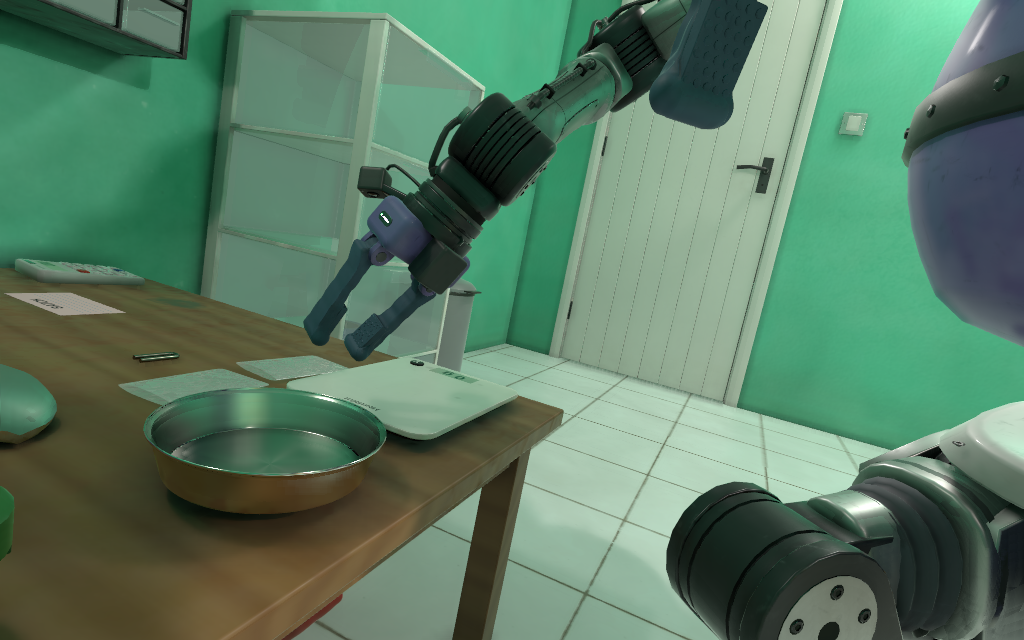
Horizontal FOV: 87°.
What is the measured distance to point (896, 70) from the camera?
2.10 metres

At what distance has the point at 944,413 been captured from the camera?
2101mm

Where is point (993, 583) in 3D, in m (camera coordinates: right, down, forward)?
(0.371, 0.203, 0.416)

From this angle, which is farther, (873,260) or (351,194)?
(873,260)

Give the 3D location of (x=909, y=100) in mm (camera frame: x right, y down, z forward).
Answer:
(1536, -848, 2088)

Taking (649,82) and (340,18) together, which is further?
(340,18)

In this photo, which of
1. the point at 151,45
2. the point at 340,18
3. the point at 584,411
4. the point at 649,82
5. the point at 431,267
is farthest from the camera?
the point at 584,411

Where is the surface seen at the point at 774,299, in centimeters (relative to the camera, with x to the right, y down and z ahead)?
(112.5, -8.8, 231.6)

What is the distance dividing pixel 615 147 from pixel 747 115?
0.57 m

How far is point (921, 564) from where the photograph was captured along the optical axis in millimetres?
424

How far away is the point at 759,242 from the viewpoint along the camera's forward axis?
7.637 ft

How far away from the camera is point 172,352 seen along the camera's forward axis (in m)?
0.59

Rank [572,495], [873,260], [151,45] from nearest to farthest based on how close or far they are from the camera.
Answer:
[151,45] → [572,495] → [873,260]

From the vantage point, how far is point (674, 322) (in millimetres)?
2488

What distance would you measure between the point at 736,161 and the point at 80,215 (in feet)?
7.49

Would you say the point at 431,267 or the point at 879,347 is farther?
the point at 879,347

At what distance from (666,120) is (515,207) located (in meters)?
0.79

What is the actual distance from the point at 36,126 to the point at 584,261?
6.893 feet

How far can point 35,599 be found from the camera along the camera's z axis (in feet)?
0.79

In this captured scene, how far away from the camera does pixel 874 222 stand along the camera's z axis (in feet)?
7.08

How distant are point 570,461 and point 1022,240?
3.982ft

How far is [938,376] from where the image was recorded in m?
2.10

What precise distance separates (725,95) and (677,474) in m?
1.43
